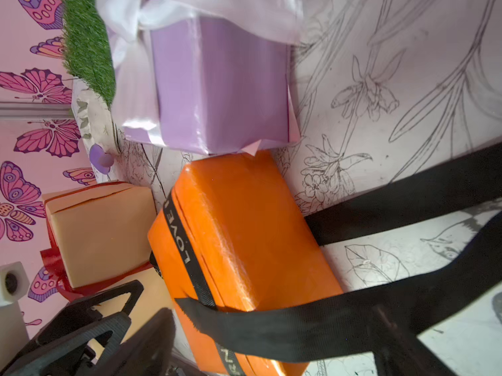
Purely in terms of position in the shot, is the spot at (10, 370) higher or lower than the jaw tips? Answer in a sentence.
The spot at (10, 370) is lower in the shot.
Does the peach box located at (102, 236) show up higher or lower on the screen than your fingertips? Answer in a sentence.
The peach box located at (102, 236) is higher in the 2D image.
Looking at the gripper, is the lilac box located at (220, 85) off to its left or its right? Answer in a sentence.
Aligning the TCP with the lilac box located at (220, 85) requires a shift to the left.
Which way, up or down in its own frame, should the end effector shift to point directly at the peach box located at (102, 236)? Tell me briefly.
Shift down.
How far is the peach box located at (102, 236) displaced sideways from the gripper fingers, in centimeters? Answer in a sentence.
To be in line with the peach box located at (102, 236), the fingertips should slide 26.1 cm to the left.
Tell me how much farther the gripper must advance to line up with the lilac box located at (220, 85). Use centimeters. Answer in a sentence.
Counting only the direction the gripper points, the lilac box located at (220, 85) is ahead of the jaw tips by 7.3 cm.
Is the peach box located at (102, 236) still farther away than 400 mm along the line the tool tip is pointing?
no
